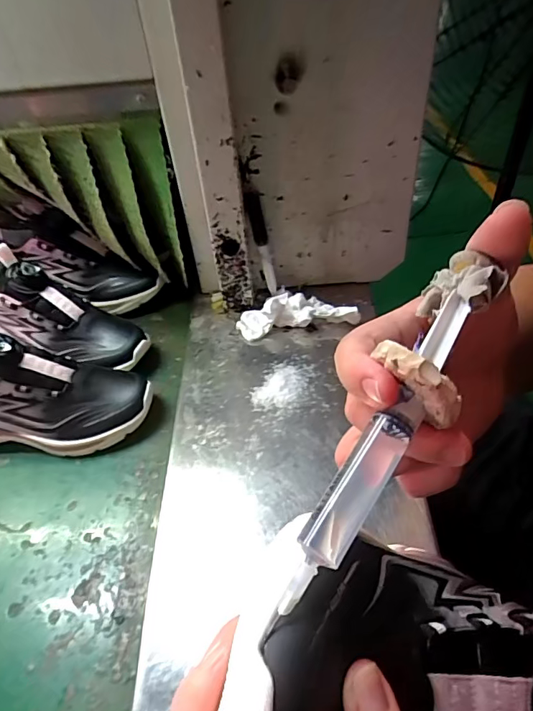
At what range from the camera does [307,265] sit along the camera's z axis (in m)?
0.603

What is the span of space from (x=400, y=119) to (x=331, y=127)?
0.070 metres

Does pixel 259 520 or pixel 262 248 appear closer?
pixel 259 520

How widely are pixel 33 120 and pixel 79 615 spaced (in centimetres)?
46.4

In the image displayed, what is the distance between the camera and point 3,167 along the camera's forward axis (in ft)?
1.732

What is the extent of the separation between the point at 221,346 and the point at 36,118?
0.297m

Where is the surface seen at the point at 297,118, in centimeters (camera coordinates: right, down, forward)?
(3.1, -23.6, 47.8)

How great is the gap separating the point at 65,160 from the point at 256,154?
0.666 ft

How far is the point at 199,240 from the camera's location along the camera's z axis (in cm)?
56.7

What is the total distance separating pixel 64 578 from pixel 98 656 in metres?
0.077

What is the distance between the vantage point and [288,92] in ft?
1.501

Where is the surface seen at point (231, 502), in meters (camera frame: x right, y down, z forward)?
(-0.031, 0.132, 0.427)

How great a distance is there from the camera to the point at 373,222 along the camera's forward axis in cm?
56.2

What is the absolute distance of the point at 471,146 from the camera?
0.943 m

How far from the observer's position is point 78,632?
389 millimetres

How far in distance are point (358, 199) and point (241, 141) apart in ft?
0.477

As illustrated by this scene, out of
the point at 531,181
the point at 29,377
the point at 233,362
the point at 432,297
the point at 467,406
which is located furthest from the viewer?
the point at 531,181

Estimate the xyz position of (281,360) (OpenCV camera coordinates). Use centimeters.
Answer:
(1.8, 0.6, 54.2)

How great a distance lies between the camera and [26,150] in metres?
0.505

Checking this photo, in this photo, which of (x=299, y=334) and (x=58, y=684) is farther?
(x=299, y=334)

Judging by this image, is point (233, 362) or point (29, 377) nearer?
point (29, 377)

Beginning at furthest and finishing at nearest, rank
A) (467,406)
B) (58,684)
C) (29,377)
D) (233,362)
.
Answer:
(233,362), (29,377), (58,684), (467,406)

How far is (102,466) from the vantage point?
49.8 centimetres
